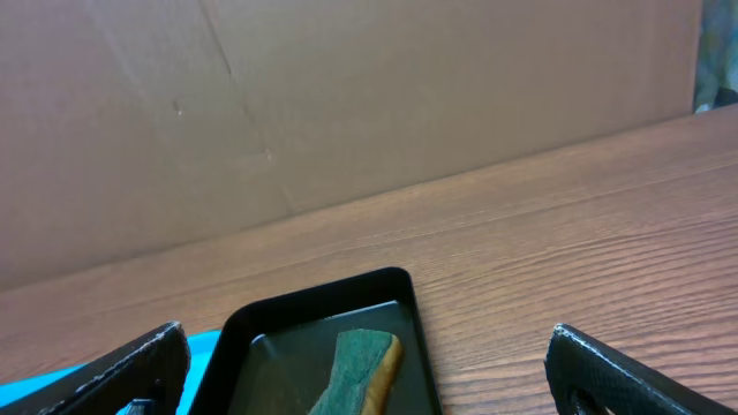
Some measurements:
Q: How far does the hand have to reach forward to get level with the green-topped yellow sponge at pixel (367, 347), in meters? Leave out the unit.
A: 0.153
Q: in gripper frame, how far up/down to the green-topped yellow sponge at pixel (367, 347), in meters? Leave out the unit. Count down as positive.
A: 0.156
